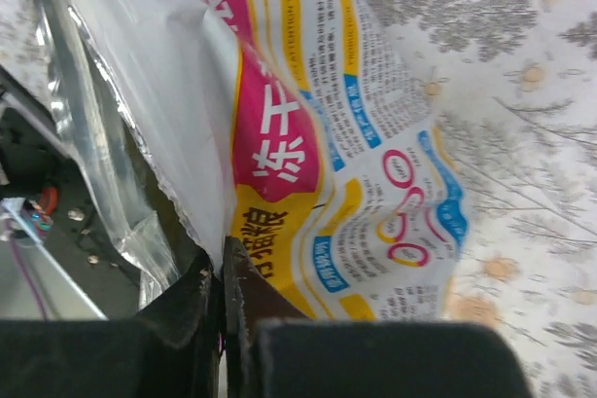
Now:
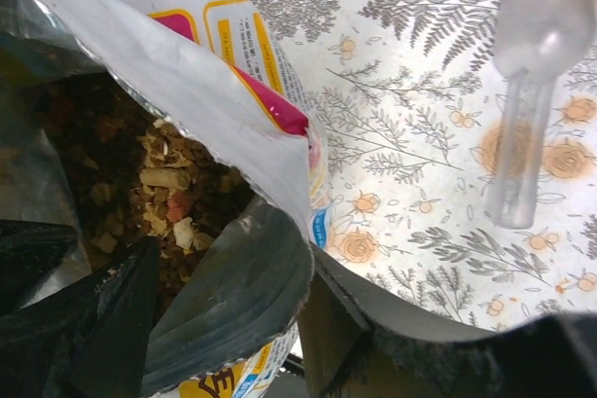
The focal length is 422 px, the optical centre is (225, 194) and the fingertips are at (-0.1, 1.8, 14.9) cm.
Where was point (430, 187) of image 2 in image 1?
out of view
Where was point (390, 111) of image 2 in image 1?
[568, 167]
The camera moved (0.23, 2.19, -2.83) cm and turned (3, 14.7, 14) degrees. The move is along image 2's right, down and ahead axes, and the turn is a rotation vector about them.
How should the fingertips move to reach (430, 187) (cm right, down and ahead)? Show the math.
Match in image 1: out of view, so can't triangulate
Estimated depth ~ 34.8 cm
Right of the camera = (x - centre x) * depth / focal length = (430 - 225) * 34.8 / 422 = 16.9 cm
Down from the camera = (y - centre y) * depth / focal length = (187 - 194) * 34.8 / 422 = -0.6 cm
From the fingertips = (right, down, depth) - fingertips = (16.9, -0.6, 34.8) - (-0.1, 1.8, 14.9) = (17.0, -2.4, 19.9) cm
Between the fingers? no
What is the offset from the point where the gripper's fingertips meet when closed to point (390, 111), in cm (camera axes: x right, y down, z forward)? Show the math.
Match in image 1: (568, 167)
Lens distortion: small
Without the rotation = (568, 167) rotated by (-3, -14.7, -14) degrees = (405, 133)
Shift in y = 133 - 111 = 22 px
Pixels from centre = 133 - 194 = -61 px
Depth = (focal length * move down - pixels from centre * move ahead) / shift = (422 * 2.19 - (-61) * (-2.83)) / 22 = (924.18 - 172.63) / 22 = 751.55 / 22 = 34.2 cm
Right of the camera = (x - centre x) * depth / focal length = (390 - 225) * 34.2 / 422 = 13.4 cm
Down from the camera = (y - centre y) * depth / focal length = (111 - 194) * 34.2 / 422 = -6.7 cm
From the fingertips = (right, down, depth) - fingertips = (13.4, -6.7, 34.2) - (-0.1, 1.8, 14.9) = (13.5, -8.5, 19.3) cm
Between the fingers? no
